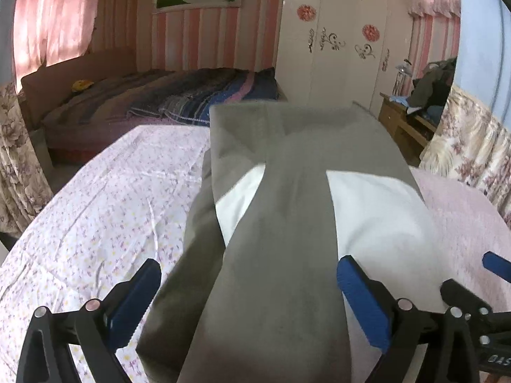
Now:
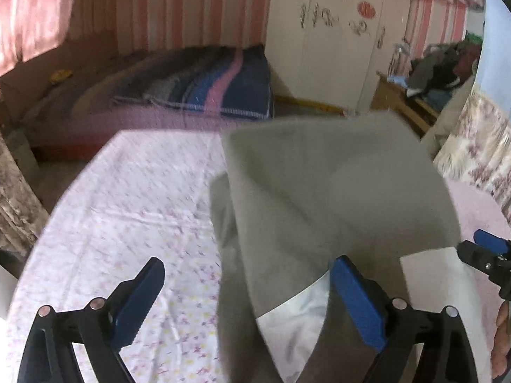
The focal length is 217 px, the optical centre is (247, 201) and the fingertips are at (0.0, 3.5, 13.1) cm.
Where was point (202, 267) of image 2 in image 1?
[188, 204]
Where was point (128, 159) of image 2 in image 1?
[143, 141]
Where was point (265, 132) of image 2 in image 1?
[240, 108]
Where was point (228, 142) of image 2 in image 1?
[212, 114]
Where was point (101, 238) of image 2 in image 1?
[115, 186]
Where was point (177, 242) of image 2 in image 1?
[173, 188]
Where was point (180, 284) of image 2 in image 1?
[168, 213]
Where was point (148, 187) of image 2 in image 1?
[157, 157]
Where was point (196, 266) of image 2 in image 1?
[183, 203]
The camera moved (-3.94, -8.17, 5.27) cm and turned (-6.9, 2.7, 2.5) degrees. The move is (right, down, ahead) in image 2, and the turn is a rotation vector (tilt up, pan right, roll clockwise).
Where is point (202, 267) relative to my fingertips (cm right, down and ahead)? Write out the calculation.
Same point in image 1: (188, 204)
Lens distortion: small
Corrected for the turn = (188, 204) rotated by (6.9, -2.7, -2.5) degrees = (176, 180)
Shift in y = 180 - 267 = -87 px
Pixels from centre = 180 - 201 = -21 px
Depth = (focal length * move down - pixels from centre * move ahead) / shift = (217 * (-8.17) - (-21) * 5.27) / (-87) = (-1772.89 - (-110.67)) / (-87) = -1662.22 / (-87) = 19.1 cm
Right of the camera ≈ -4.2 cm
Down from the camera ≈ 6.2 cm
From the fingertips = (right, down, depth) - fingertips = (-4.2, 6.2, 19.1) - (0.0, 3.5, 13.1) = (-4.2, 2.7, 6.0) cm
Is that point where the fingertips would close? no
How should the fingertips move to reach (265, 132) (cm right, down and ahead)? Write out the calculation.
Same point in image 1: (240, 108)
Lens distortion: too large to triangulate
Estimated depth ≈ 17.6 cm
Right of the camera ≈ 1.5 cm
Down from the camera ≈ -5.8 cm
From the fingertips = (right, down, depth) - fingertips = (1.5, -5.8, 17.6) - (0.0, 3.5, 13.1) = (1.5, -9.3, 4.5) cm
Is that point where the fingertips would close? no
